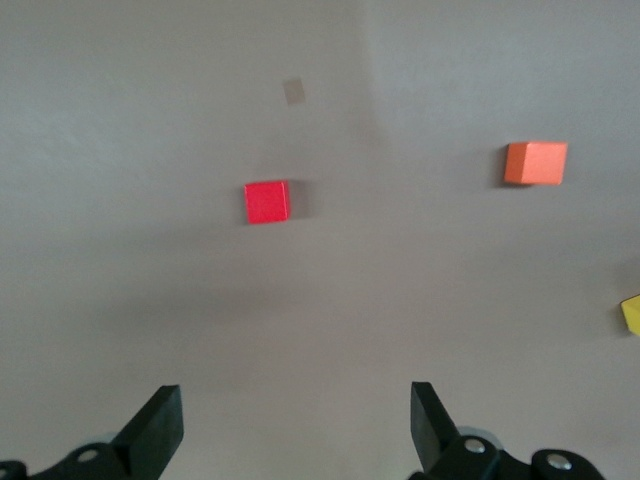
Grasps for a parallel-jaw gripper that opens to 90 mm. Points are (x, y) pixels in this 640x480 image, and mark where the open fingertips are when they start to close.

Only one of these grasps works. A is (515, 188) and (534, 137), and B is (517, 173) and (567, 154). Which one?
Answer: A

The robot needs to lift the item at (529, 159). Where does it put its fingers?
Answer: [[522, 193], [537, 131]]

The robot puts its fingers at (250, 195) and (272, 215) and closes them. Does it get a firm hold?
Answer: No

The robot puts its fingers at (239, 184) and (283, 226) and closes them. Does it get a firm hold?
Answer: Yes

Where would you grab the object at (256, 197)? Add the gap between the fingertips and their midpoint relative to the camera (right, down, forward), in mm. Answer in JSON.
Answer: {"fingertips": [[242, 203], [296, 197]], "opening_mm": 70, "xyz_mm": [-69, -57, 501]}

